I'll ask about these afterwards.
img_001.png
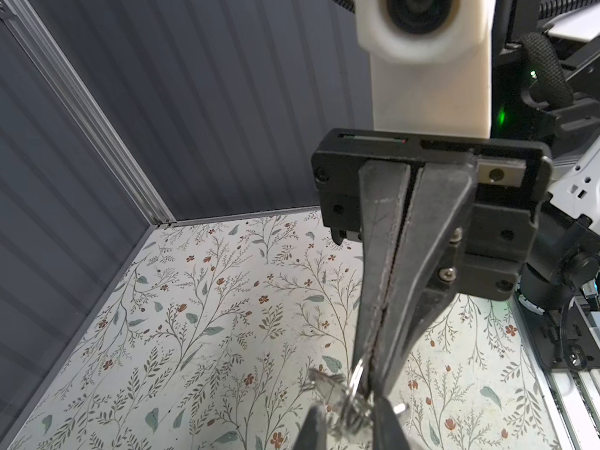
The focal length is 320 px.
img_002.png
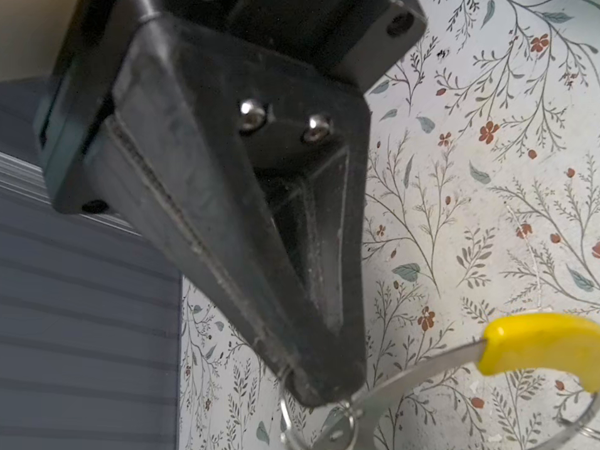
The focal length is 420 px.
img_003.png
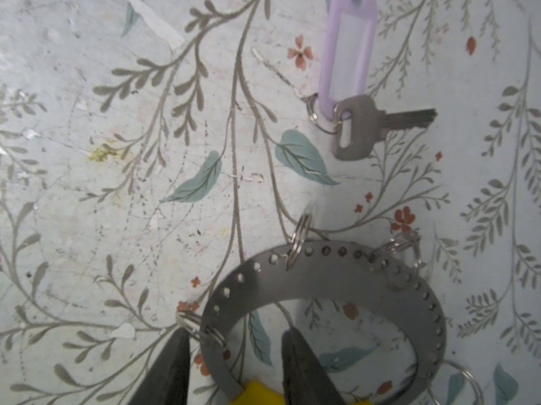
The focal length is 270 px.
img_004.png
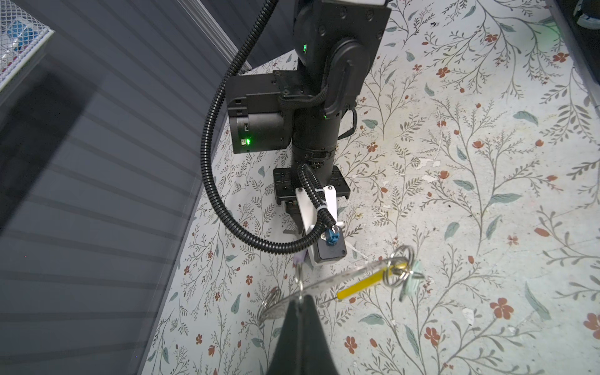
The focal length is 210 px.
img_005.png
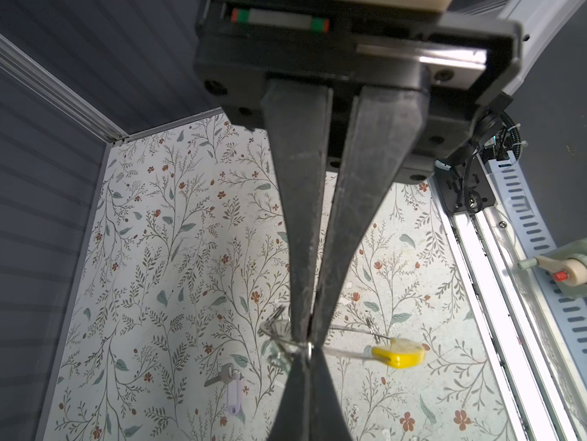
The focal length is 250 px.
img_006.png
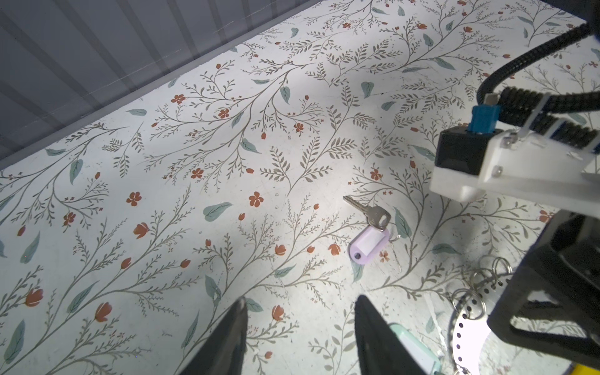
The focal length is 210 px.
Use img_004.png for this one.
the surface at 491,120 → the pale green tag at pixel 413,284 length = 23.6 cm.
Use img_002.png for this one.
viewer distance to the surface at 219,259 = 9.4 cm.
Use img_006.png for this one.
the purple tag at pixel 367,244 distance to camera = 21.4 cm.
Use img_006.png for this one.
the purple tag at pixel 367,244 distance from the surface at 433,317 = 7.9 cm.
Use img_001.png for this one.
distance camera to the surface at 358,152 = 13.8 cm.
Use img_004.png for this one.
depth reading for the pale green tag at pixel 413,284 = 26.2 cm.
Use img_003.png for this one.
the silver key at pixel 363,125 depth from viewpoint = 12.0 cm.
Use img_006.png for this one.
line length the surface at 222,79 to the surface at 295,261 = 27.2 cm.
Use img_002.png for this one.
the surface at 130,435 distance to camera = 63.4 cm.
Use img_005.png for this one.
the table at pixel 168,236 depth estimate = 51.6 cm.
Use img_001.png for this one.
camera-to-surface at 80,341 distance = 61.2 cm.
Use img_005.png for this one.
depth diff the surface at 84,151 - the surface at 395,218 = 25.2 cm.
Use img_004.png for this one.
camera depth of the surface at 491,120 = 28.9 cm.
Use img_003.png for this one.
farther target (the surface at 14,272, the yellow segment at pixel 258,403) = The yellow segment at pixel 258,403.
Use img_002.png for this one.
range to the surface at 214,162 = 8.8 cm.
